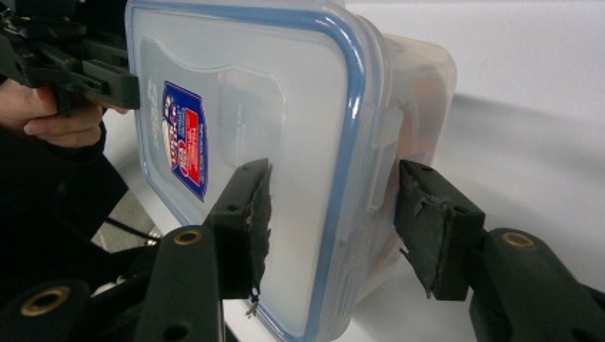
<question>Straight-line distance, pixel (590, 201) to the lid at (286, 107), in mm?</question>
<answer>about 141 mm</answer>
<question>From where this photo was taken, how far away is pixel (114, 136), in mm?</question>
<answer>about 468 mm</answer>
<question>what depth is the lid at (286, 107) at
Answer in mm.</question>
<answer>about 84 mm</answer>
